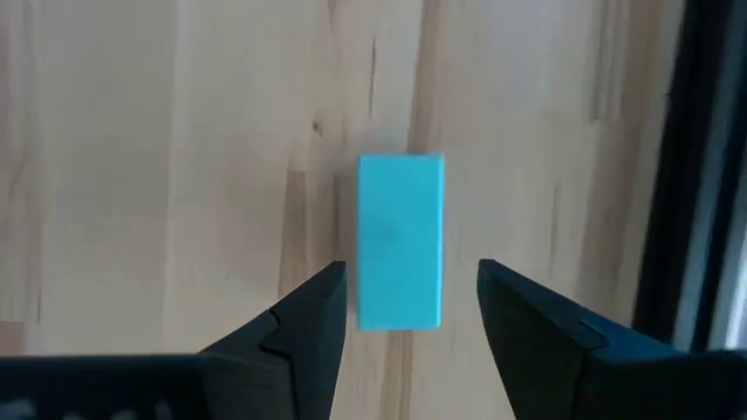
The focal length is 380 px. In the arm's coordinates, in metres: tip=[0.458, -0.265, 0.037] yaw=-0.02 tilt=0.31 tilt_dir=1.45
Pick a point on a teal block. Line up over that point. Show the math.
Teal block: pixel (398, 238)
Spot straight below the gripper: (409, 260)
Gap right in the picture ≈ -0.004 m
Gap up in the picture ≈ 0.008 m
Picture right, in the arm's axes = (cos(yaw), sin(yaw)) = (cos(-0.02), sin(-0.02)) = (1.000, -0.020)
Picture up, in the arm's axes = (-sin(yaw), cos(yaw)) = (0.020, 1.000)
Move = gap right × picture right + gap up × picture up = -0.004 × (1.000, -0.020) + 0.008 × (0.020, 1.000) = (-0.004, 0.008) m
Target = tip + move = (0.458, -0.265) + (-0.004, 0.008) = (0.454, -0.257) m
Length of the move = √((-0.004)² + 0.008²) = 0.009 m
Lined up to begin with (within 0.02 m)? 0.009 < 0.02, so yes
